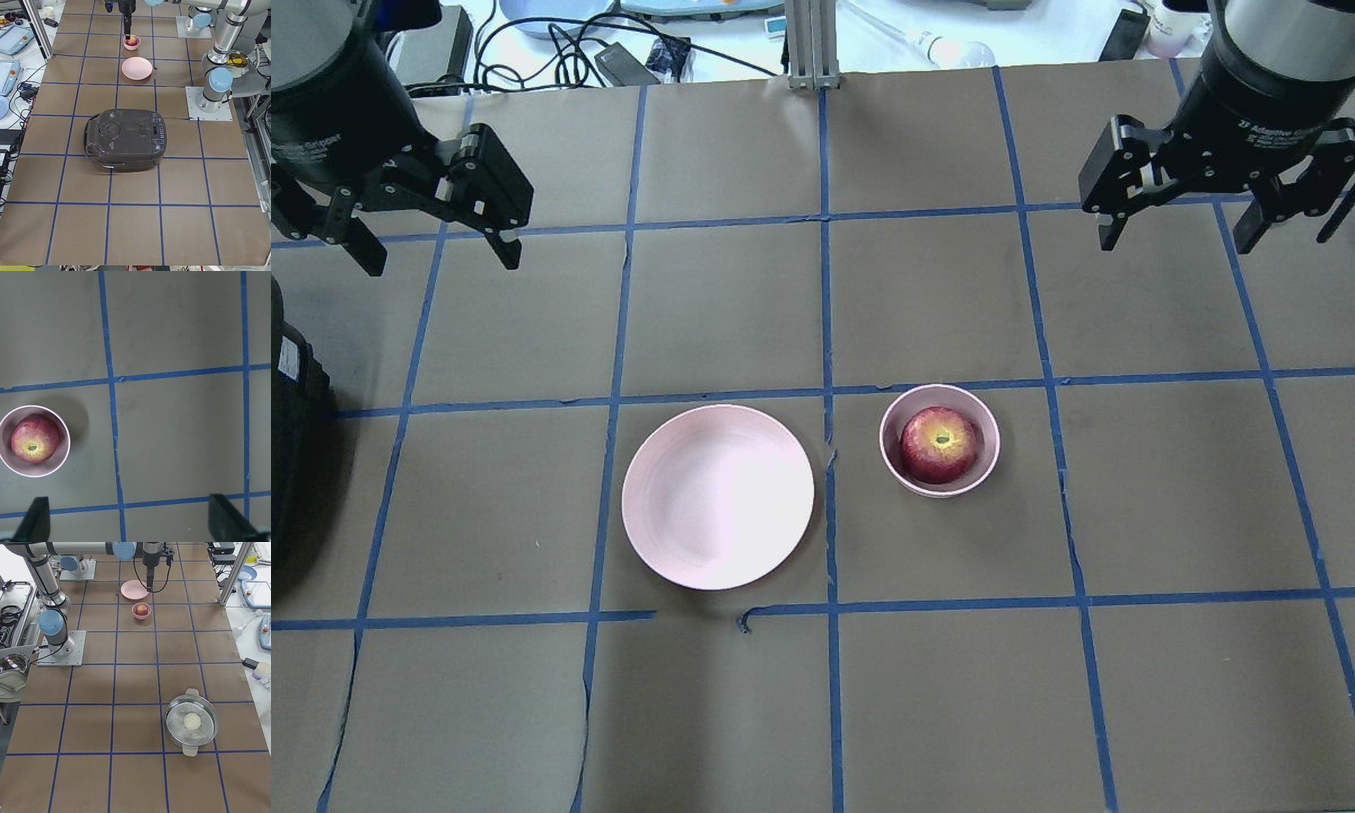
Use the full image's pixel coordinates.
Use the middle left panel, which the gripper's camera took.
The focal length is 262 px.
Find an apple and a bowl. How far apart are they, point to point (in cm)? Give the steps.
Apple: pixel (35, 443), depth ≈ 40.7 cm
Bowl: pixel (2, 452), depth ≈ 42.9 cm
Difference across the image ≈ 6.2 cm
Depth difference = 42.9 - 40.7 = 2.2 cm
Distance = sqrt(difference across the image^2 + depth difference^2) = sqrt(6.2^2 + 2.2^2) = 6.6 cm
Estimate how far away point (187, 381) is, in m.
0.457
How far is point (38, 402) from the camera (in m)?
0.466
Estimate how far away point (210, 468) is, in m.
0.481
